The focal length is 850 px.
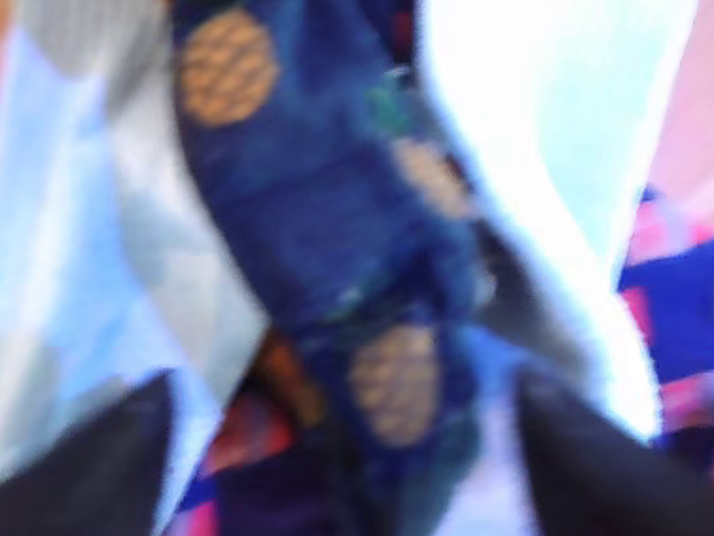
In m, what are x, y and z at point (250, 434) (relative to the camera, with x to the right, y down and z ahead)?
(-0.022, 0.034, 0.179)

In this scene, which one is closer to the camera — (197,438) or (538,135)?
(197,438)

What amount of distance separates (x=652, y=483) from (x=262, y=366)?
9.4 centimetres

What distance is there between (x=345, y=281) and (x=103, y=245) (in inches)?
2.45

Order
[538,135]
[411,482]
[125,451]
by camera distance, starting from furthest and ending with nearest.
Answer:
[538,135] > [411,482] > [125,451]

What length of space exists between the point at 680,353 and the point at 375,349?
0.094 meters

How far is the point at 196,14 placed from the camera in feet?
0.403

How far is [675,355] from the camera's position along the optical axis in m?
0.190

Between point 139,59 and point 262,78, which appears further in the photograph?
point 139,59

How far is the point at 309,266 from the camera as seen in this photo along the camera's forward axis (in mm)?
122

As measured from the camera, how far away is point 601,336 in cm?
14.9

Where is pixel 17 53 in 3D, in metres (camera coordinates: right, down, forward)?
(-0.071, -0.044, 0.173)

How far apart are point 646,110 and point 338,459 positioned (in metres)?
0.113

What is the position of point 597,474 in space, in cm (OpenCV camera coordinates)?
(2.7, 2.3, 10.1)

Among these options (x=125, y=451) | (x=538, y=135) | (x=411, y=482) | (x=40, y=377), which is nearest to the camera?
(x=125, y=451)

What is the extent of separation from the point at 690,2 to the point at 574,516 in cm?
14.5

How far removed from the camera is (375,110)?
12.6 centimetres

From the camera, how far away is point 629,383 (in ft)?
0.493

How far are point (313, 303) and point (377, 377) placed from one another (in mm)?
14

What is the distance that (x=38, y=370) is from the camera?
0.159 meters

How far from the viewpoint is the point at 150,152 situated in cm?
16.6

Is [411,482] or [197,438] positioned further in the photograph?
[197,438]

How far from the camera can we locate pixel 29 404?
0.159 meters
